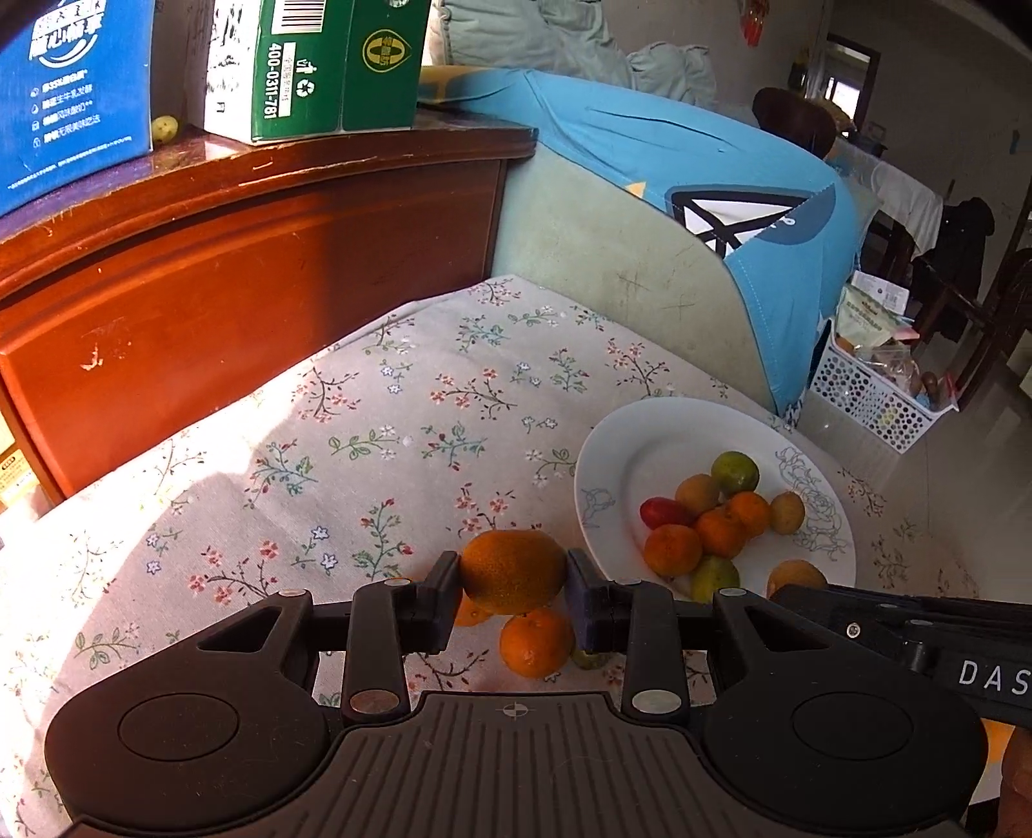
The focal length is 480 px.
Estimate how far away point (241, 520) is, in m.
0.236
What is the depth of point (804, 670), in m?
0.061
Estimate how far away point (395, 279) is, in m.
0.382
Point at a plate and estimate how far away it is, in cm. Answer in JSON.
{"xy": [653, 443], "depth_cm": 32.1}
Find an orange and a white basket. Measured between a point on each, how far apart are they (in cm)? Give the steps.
Orange: pixel (514, 571), depth ≈ 13.3 cm
White basket: pixel (854, 388), depth ≈ 101.5 cm
Gap across the image ≈ 89.0 cm
Depth gap = 101.5 - 13.3 = 88.2 cm
Total distance = √(gap across the image² + depth gap²) = √(89.0² + 88.2²) = 125.3 cm
